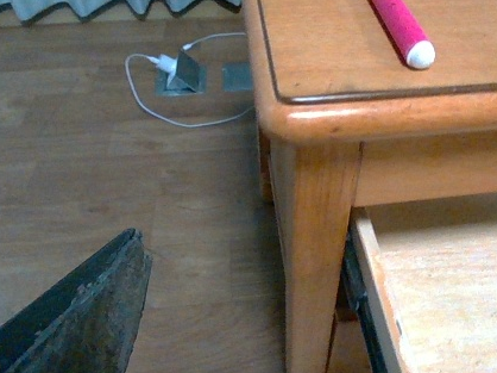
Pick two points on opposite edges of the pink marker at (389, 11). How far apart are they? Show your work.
Actual size ≈ 1.9 cm
Opposite edges: (378, 18), (405, 3)
Size in pixels = √((405 − 378)² + (18 − 3)²) = 31 px
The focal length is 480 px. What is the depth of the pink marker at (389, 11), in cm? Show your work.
Depth = focal length × actual size ÷ size in pixels = 480 × 1.9 ÷ 31 = 29.4 cm
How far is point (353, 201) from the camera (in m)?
0.30
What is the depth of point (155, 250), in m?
0.79
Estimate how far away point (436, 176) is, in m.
0.29
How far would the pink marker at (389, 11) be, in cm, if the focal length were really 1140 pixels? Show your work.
Depth = focal length × actual size ÷ size in pixels = 1140 × 1.9 ÷ 31 = 69.9 cm
